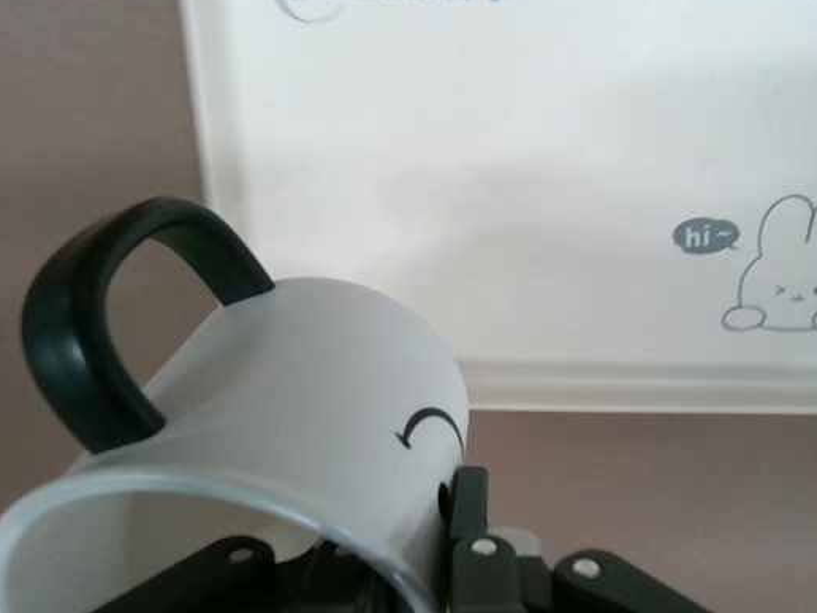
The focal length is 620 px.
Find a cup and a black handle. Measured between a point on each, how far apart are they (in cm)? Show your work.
Cup: at (307, 418), depth ≈ 11.6 cm
Black handle: at (86, 384), depth ≈ 9.7 cm
Gap in the image plane ≈ 3.2 cm
Depth gap = 11.6 - 9.7 = 1.9 cm
Distance = sqrt(gap in the image plane^2 + depth gap^2) = sqrt(3.2^2 + 1.9^2) = 3.7 cm
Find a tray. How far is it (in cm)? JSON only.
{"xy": [656, 151], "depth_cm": 24.3}
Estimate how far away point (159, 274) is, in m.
0.259
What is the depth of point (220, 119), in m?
0.234
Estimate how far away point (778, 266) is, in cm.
26.2
